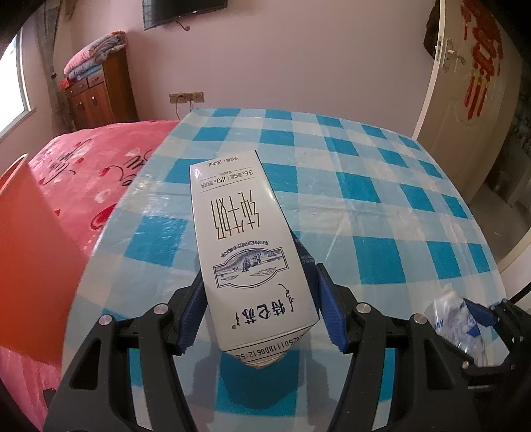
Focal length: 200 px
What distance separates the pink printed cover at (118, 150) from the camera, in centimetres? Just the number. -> 52.1
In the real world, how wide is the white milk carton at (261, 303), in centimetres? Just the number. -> 5.2
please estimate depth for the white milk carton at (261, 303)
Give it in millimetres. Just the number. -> 95
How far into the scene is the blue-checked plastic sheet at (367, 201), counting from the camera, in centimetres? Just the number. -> 23.4
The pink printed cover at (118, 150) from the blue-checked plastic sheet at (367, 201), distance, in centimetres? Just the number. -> 69.9
